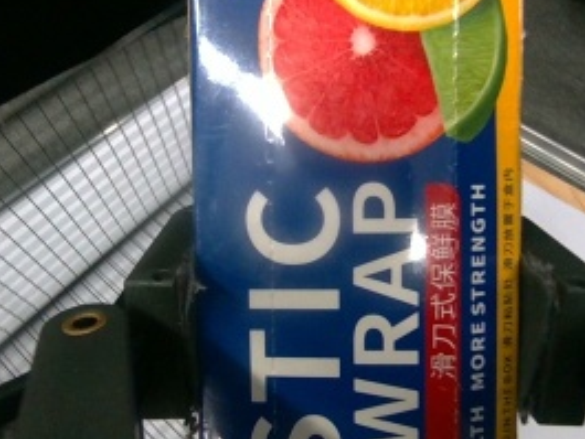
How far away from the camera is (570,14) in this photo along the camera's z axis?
1510 mm

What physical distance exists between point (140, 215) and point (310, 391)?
37.5 centimetres

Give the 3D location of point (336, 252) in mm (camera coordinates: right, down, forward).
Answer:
(6, 5, 68)

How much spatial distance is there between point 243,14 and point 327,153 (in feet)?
0.076

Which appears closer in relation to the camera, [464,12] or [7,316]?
[464,12]

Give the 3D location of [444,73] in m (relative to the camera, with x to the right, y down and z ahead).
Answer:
(0.021, -0.020, 0.067)

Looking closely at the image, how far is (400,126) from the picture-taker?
67 millimetres

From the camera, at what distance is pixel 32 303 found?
37.8cm

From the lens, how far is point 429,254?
6.8 centimetres

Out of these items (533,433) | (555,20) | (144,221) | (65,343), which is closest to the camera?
(65,343)

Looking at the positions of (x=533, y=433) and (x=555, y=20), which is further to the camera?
(x=555, y=20)

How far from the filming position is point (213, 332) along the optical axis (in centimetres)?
7.0

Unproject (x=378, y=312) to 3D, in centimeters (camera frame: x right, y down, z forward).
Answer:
(1.2, 1.3, 6.8)

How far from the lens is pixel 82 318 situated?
0.065 metres

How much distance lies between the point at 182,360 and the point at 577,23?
1806 millimetres

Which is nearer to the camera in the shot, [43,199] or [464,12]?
[464,12]

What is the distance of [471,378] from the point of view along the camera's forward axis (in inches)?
2.71

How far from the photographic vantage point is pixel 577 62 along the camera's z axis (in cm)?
139.6

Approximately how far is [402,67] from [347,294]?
0.108ft

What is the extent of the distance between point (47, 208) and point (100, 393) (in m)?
0.419

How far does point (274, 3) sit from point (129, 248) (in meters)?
0.364

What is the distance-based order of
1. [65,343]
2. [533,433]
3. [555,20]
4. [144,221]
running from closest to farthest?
[65,343]
[533,433]
[144,221]
[555,20]

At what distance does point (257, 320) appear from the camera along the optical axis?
7.0 centimetres
